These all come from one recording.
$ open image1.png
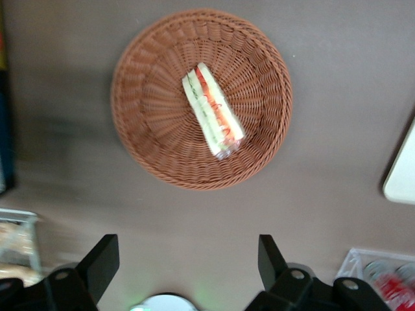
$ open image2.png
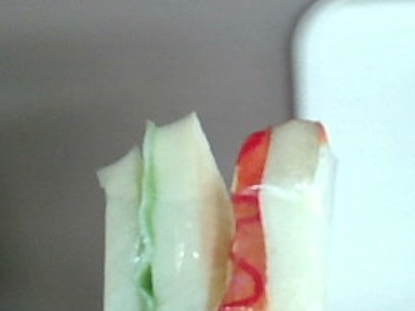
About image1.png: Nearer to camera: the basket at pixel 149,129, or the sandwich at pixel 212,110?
the sandwich
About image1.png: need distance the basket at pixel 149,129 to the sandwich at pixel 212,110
roughly 6.0 inches
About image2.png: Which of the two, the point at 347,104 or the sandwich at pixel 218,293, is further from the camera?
the point at 347,104
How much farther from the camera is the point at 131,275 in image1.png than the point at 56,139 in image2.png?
9.9 inches
